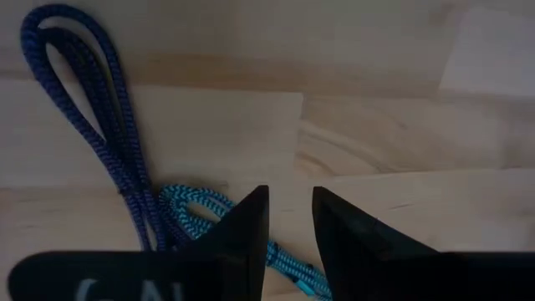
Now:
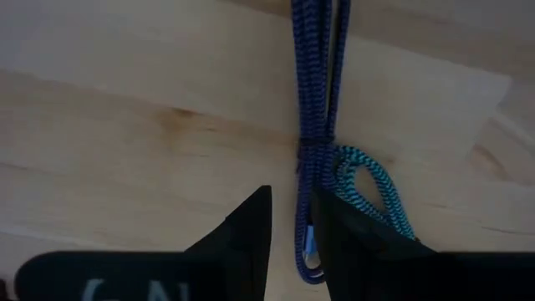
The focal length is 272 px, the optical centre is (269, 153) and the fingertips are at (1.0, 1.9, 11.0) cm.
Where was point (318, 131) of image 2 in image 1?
[128, 182]
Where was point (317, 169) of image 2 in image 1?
[143, 214]
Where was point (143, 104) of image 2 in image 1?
out of view
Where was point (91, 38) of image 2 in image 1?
out of view
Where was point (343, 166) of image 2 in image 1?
[173, 204]
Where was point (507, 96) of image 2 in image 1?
[306, 108]
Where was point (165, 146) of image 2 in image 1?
out of view
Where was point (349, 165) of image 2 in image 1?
[176, 202]
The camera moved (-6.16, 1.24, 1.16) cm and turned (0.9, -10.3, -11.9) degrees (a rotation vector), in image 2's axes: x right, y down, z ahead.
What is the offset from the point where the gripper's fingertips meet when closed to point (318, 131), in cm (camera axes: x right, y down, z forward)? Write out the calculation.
Match in image 1: (128, 182)
Lens distortion: small
Without the rotation = (128, 182) rotated by (-0.9, 10.3, 11.9) degrees = (182, 161)
Shift in x = 182 − 318 = -136 px
Pixels from centre = 182 − 269 = -87 px
Depth = (focal length × move right − pixels from centre × move ahead) / shift = (272 × (-6.16) − (-87) × 1.16) / (-136) = (-1675.52 − (-100.92)) / (-136) = -1574.6 / (-136) = 11.6 cm
Right of the camera = (x − centre x) × depth / focal length = (318 − 269) × 11.6 / 272 = 2.1 cm
Down from the camera = (y − centre y) × depth / focal length = (131 − 153) × 11.6 / 272 = -0.9 cm
From the fingertips = (right, down, depth) − fingertips = (2.1, -0.9, 11.6) − (1.0, 1.9, 11.0) = (1.1, -2.8, 0.6) cm
Between the fingers? no
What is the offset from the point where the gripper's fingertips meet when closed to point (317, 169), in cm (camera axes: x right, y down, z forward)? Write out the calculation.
Match in image 1: (143, 214)
Lens distortion: small
Without the rotation = (143, 214) rotated by (-0.9, 10.3, 11.9) degrees = (188, 194)
Shift in x = 188 − 317 = -129 px
Pixels from centre = 188 − 269 = -81 px
Depth = (focal length × move right − pixels from centre × move ahead) / shift = (272 × (-6.16) − (-81) × 1.16) / (-129) = (-1675.52 − (-93.96)) / (-129) = -1581.56 / (-129) = 12.3 cm
Right of the camera = (x − centre x) × depth / focal length = (317 − 269) × 12.3 / 272 = 2.2 cm
Down from the camera = (y − centre y) × depth / focal length = (169 − 153) × 12.3 / 272 = 0.7 cm
From the fingertips = (right, down, depth) − fingertips = (2.2, 0.7, 12.3) − (1.0, 1.9, 11.0) = (1.2, -1.2, 1.3) cm
Between the fingers? no
